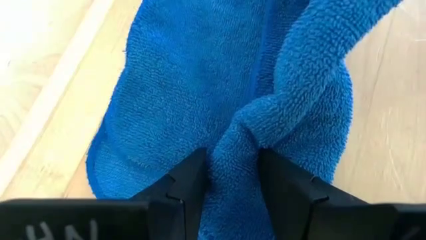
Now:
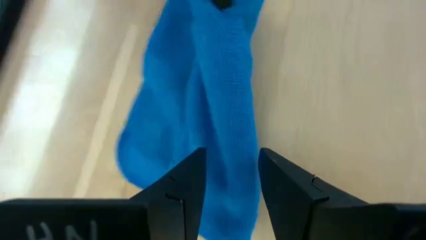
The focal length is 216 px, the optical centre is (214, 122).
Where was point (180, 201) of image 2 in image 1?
on the gripper
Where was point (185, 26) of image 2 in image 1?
out of view
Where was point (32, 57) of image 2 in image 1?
out of view
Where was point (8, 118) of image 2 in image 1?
out of view
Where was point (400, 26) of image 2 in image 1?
out of view
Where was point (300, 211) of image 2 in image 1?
on the gripper
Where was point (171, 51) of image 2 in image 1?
out of view
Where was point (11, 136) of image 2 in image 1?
out of view
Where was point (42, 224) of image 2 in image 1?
on the gripper
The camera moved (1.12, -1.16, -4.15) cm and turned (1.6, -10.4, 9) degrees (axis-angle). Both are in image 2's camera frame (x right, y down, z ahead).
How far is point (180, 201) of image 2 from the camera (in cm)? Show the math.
In image 1: it moves with the camera, so can't triangulate
Depth by eye ≈ 5.8 cm
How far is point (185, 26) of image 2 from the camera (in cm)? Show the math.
In image 1: out of view, so can't triangulate
Depth by eye ≈ 14.6 cm
